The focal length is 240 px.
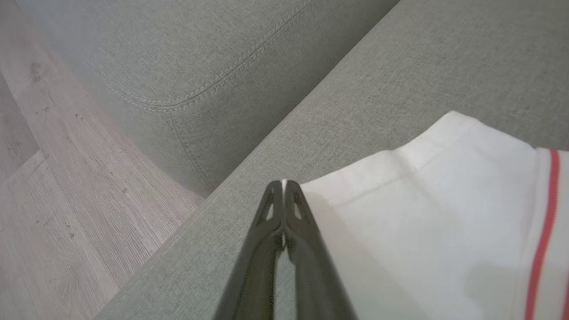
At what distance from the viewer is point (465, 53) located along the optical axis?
0.171 meters

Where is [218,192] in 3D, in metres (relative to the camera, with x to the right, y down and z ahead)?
(-0.051, 0.025, 0.184)

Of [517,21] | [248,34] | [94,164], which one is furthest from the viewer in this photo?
[94,164]

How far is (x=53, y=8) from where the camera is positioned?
1.129ft

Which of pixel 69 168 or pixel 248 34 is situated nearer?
pixel 248 34

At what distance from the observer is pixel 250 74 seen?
0.264m

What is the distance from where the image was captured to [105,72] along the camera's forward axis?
0.276 meters

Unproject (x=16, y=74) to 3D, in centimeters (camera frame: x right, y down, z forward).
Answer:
(-100.7, -32.1, 85.5)

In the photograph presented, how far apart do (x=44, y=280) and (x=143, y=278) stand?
0.601 metres

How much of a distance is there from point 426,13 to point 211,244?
254 millimetres

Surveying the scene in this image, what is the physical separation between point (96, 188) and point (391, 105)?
0.702m

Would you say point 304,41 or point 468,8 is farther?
point 304,41

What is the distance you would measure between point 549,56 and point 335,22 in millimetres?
216

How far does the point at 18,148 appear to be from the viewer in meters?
0.695

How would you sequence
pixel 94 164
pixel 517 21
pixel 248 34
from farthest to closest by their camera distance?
pixel 94 164, pixel 248 34, pixel 517 21

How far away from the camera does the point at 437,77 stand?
0.166 metres

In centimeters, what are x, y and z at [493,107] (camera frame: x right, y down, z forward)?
(12.7, -3.2, 14.6)

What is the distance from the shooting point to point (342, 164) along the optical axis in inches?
6.10

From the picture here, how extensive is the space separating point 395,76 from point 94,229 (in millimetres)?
681

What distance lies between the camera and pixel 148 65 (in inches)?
10.06

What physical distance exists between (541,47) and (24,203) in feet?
3.282

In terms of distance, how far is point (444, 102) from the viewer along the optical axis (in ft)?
0.510

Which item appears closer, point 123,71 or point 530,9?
point 530,9
